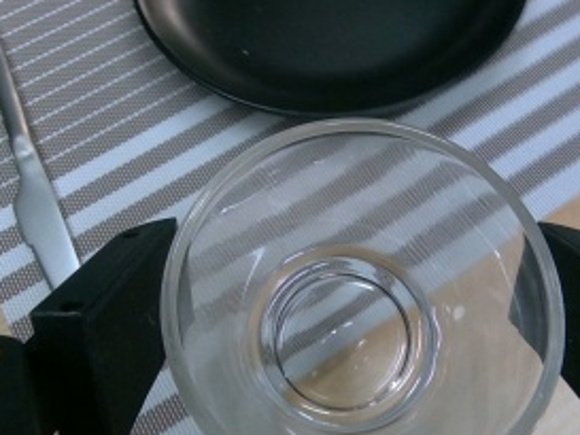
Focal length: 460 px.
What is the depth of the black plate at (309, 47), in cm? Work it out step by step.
Physical size: about 16.4 cm
Edges: (160, 47), (496, 47)
Size in pixels = 496 - 160 = 336 px
Distance = focal length * physical size / size in pixels = 460 * 16.4 / 336 = 22.5 cm
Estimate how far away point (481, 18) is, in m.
0.234
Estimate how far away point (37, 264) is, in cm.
22.0
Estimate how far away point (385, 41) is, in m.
0.243
